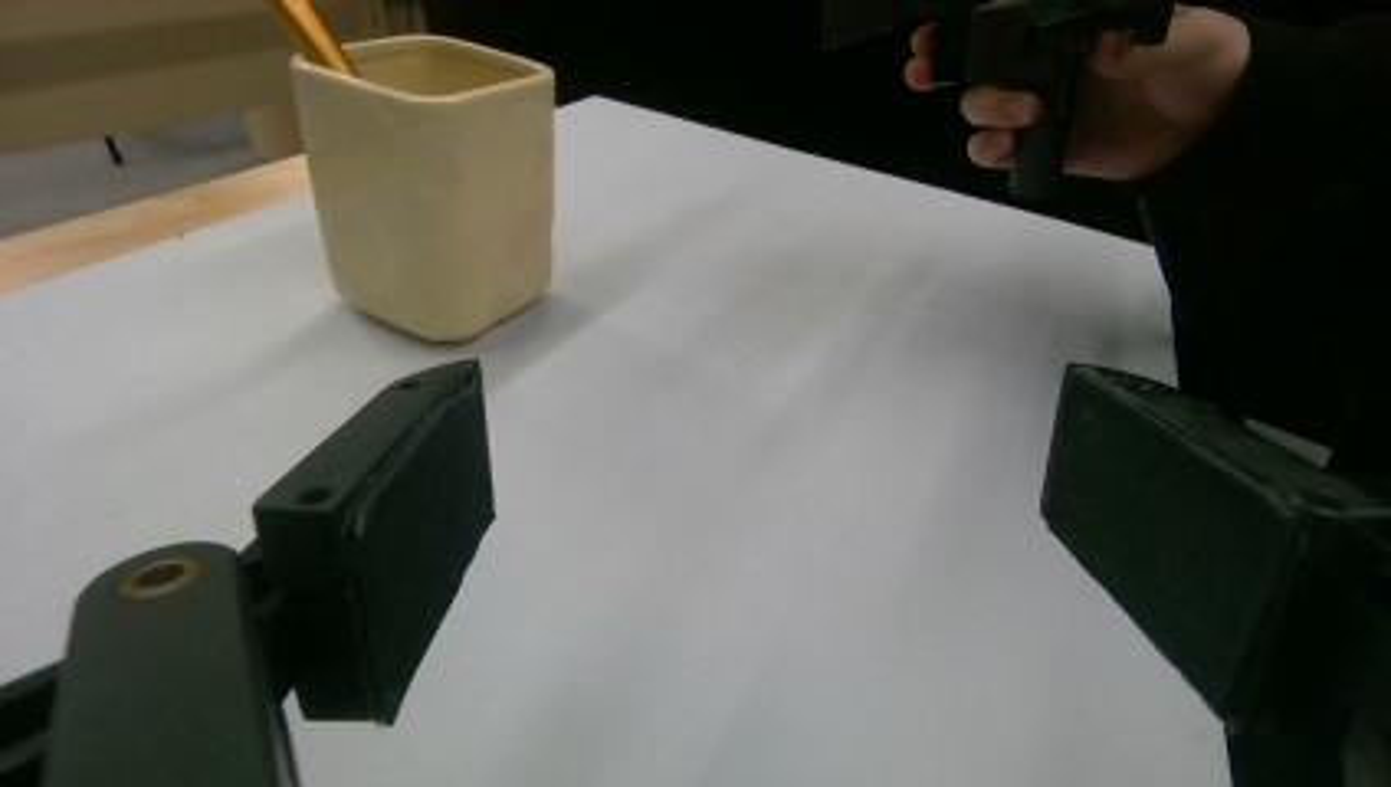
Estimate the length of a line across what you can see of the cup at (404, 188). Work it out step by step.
Actual size ≈ 9.9 cm
Opposite edges: (313, 188), (552, 188)
Size in the image = 552 − 313 = 239 px
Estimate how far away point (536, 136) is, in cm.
30.5
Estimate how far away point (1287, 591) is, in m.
0.07
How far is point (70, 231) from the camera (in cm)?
40.5
